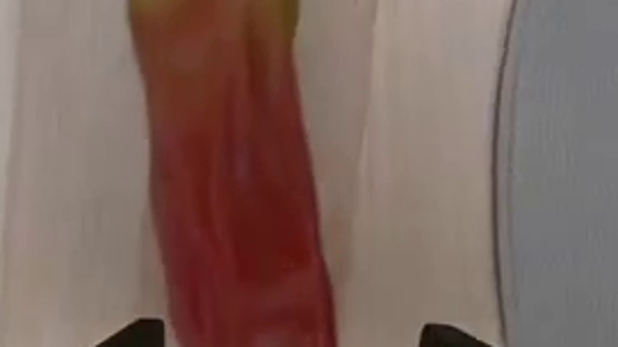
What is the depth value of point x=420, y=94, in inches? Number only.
7.1
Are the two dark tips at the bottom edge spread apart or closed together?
Spread apart
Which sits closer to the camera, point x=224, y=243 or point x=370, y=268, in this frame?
point x=224, y=243
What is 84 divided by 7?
It is 12
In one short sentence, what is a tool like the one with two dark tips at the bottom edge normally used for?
It is used to pick up and hold things.
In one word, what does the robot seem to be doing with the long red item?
Grasping
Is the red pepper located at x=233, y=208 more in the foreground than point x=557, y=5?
Yes.
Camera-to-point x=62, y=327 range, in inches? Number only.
6.5
